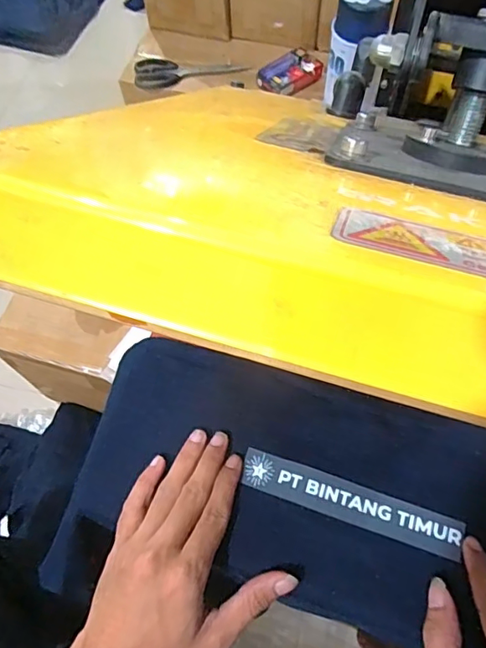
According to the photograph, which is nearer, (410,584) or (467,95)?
(467,95)

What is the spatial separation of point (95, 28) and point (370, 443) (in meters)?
1.813

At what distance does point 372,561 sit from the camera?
14.03 inches

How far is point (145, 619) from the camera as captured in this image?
1.048 ft

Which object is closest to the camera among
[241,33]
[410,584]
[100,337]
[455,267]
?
[455,267]

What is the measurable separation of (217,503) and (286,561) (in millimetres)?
64

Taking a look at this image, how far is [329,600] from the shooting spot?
0.350 m

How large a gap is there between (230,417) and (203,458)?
0.040 meters

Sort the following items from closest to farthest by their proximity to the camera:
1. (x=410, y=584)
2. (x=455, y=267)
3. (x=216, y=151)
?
(x=455, y=267)
(x=216, y=151)
(x=410, y=584)

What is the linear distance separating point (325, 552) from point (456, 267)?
276 mm

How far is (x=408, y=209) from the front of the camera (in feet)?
0.656

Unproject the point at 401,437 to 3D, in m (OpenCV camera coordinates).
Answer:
(0.122, 0.087, 0.392)

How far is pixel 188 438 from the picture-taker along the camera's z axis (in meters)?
0.393

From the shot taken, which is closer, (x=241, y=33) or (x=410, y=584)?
(x=410, y=584)

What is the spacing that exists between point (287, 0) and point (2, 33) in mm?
1347

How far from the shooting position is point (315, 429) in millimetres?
396

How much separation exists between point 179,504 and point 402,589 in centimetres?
16.2

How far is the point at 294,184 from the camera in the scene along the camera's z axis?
20.3 centimetres

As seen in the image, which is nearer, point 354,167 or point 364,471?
point 354,167

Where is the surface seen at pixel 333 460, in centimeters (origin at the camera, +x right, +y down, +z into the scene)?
(6.8, 10.4, 38.8)

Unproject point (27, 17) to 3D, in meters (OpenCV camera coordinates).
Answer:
(-0.701, -0.998, 1.656)

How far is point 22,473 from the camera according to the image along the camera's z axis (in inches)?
35.57

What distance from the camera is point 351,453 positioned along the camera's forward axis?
38.9cm
